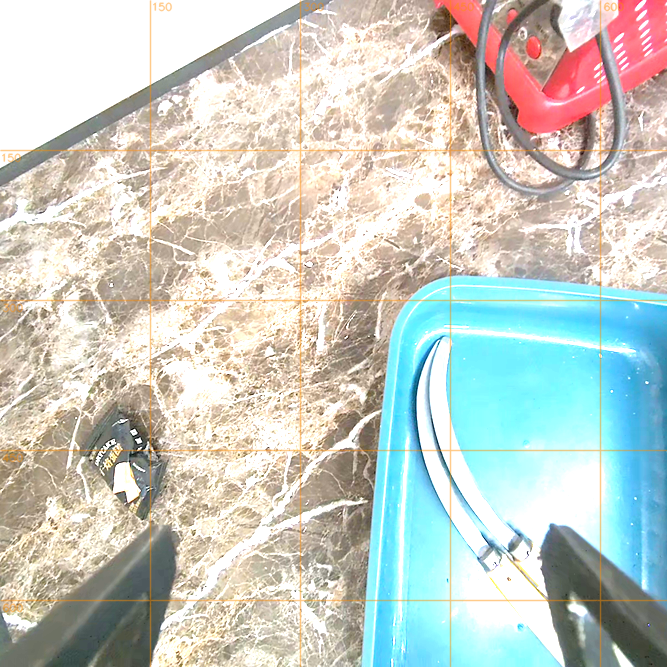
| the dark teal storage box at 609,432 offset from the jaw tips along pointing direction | 7.1 inches |
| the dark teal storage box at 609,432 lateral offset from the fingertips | right: 8.3 inches |
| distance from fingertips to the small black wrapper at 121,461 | 11.3 inches |
